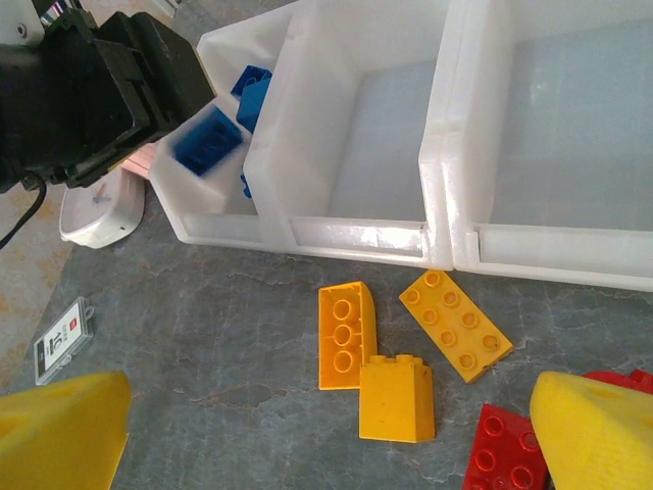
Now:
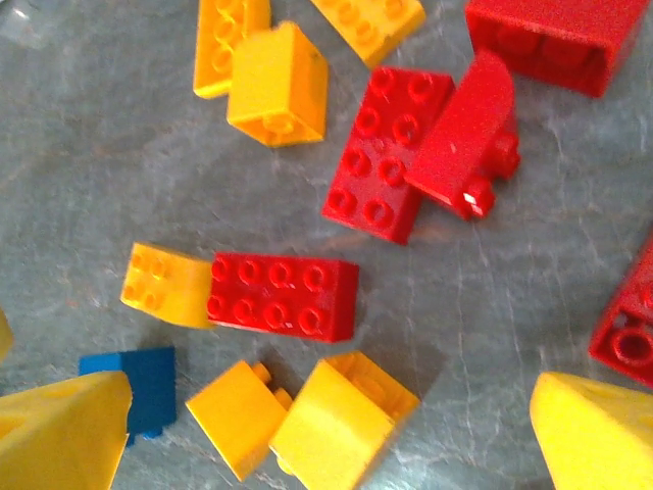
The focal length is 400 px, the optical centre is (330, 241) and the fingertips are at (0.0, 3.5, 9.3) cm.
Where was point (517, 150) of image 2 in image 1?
out of view
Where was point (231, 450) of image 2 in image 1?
out of view
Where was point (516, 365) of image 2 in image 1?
out of view
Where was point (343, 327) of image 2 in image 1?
out of view
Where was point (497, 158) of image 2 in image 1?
out of view
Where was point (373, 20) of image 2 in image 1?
[473, 351]
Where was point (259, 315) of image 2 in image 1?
out of view
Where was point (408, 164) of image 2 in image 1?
out of view
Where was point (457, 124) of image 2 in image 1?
out of view
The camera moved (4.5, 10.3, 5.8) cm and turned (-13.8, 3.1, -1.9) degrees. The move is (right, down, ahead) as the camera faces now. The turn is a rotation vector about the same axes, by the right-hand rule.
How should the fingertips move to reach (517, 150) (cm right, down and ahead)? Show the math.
Same point in image 1: out of view, so can't triangulate
Depth by eye: about 13.1 cm
Right of the camera = (x - centre x) * depth / focal length = (517 - 330) * 13.1 / 400 = 6.1 cm
Down from the camera = (y - centre y) * depth / focal length = (150 - 241) * 13.1 / 400 = -3.0 cm
From the fingertips = (right, down, depth) - fingertips = (6.1, -3.0, 13.1) - (0.0, 3.5, 9.3) = (6.1, -6.5, 3.8) cm
Between the fingers? no
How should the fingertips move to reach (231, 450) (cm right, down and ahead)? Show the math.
Same point in image 1: out of view, so can't triangulate
Depth by eye: about 15.1 cm
Right of the camera = (x - centre x) * depth / focal length = (231 - 330) * 15.1 / 400 = -3.7 cm
Down from the camera = (y - centre y) * depth / focal length = (450 - 241) * 15.1 / 400 = 7.9 cm
From the fingertips = (right, down, depth) - fingertips = (-3.7, 7.9, 15.1) - (0.0, 3.5, 9.3) = (-3.7, 4.4, 5.8) cm
Between the fingers? no
